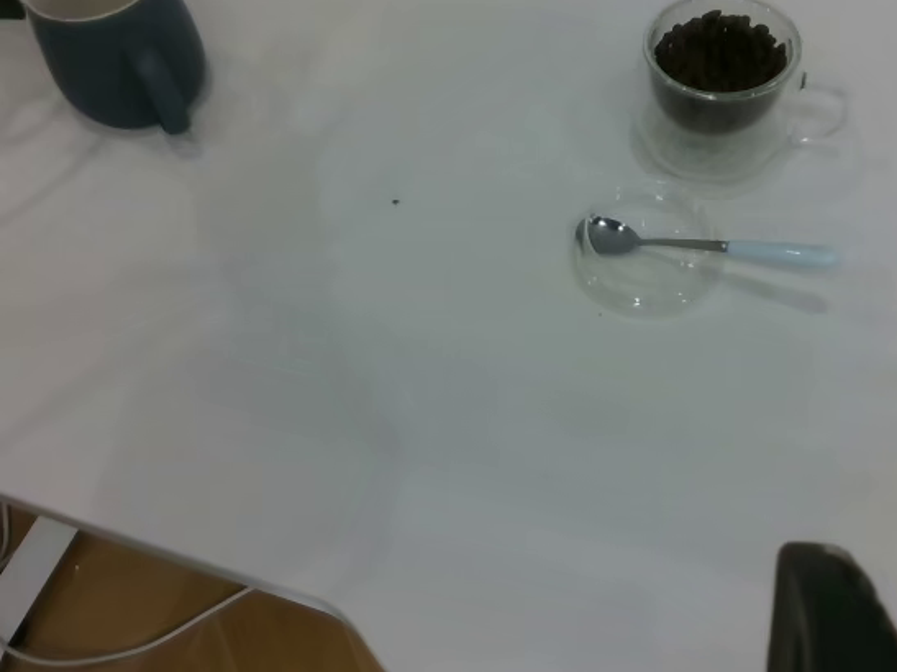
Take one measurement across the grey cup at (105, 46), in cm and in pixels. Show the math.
Real size ≈ 9.0 cm
Opposite edges: (49, 71), (187, 11)
Apparent size = √((187 - 49)² + (71 - 11)²) = 150 px
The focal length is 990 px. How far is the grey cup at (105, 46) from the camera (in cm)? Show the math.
Distance from the camera = focal length · real size / apparent size = 990 · 9.0 / 150 = 59.4 cm
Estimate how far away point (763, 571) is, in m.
0.47
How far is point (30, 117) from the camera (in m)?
0.65
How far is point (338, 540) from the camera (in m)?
0.49
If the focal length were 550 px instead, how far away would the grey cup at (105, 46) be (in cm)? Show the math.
Distance from the camera = focal length · real size / apparent size = 550 · 9.0 / 150 = 33.0 cm
